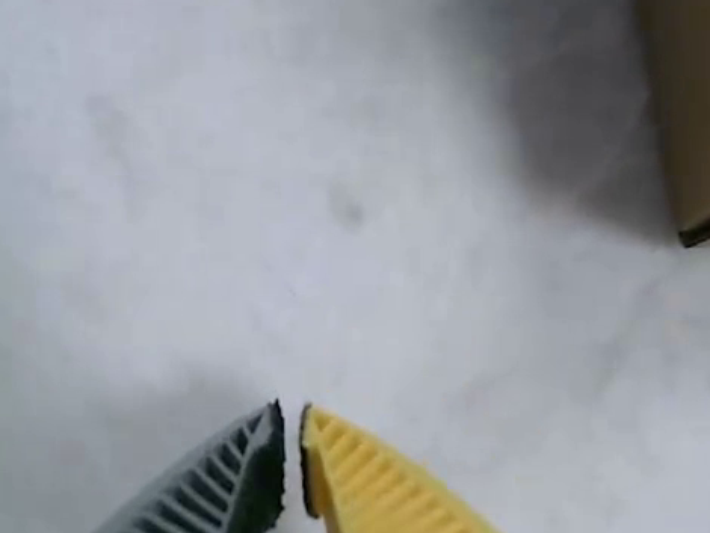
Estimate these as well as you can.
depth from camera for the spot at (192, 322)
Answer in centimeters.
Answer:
17.0 cm
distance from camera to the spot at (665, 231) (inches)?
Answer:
6.8 in
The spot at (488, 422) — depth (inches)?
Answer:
6.4 in
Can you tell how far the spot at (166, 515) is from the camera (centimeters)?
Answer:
10.0 cm
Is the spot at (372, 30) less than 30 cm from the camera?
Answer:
Yes
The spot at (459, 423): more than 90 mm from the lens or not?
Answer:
Yes
